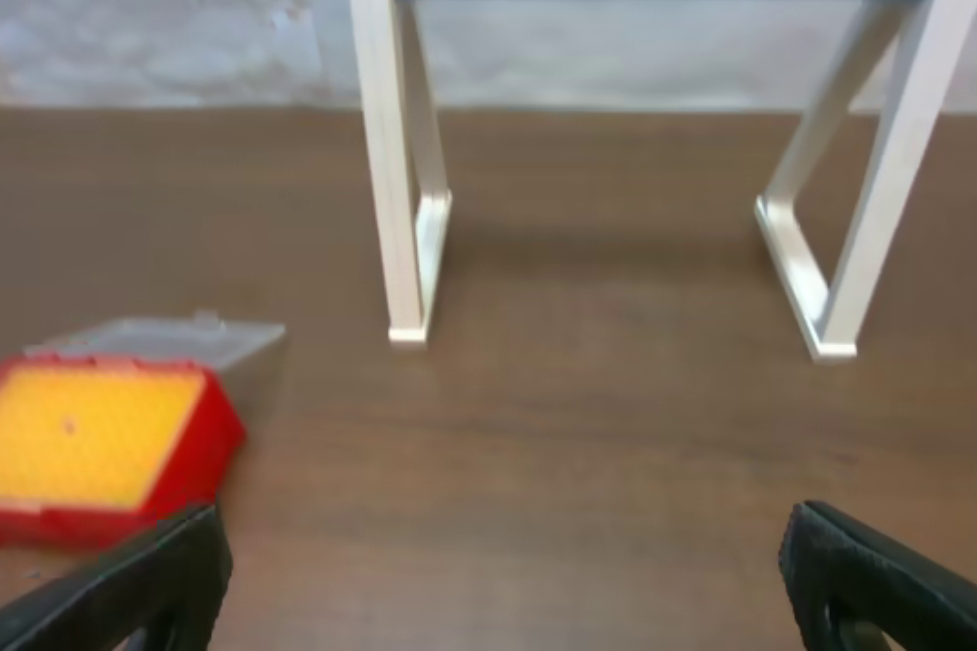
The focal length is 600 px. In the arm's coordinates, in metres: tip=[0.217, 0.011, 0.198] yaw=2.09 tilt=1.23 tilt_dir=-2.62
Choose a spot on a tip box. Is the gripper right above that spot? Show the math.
Tip box: at (79, 442)
Where the gripper would land: below the image
Gap right in the image ≈ -0.218 m
Gap up in the image ≈ 0.108 m
Image right, in the arm's axes = (cos(yaw), sin(yaw)) = (cos(2.09), sin(2.09)) = (-0.496, 0.868)
Image up, in the arm's axes = (-sin(yaw), cos(yaw)) = (-0.868, -0.496)
Move = gap right × image right + gap up × image up = -0.218 × (-0.496, 0.868) + 0.108 × (-0.868, -0.496) = (0.014, -0.243) m
Goal = tip + move = (0.217, 0.011) + (0.014, -0.243) = (0.231, -0.232) m
Distance to move = √(0.014² + (-0.243)²) = 0.243 m
Lined up (within 0.02 m)? 0.243 ≥ 0.02, so no
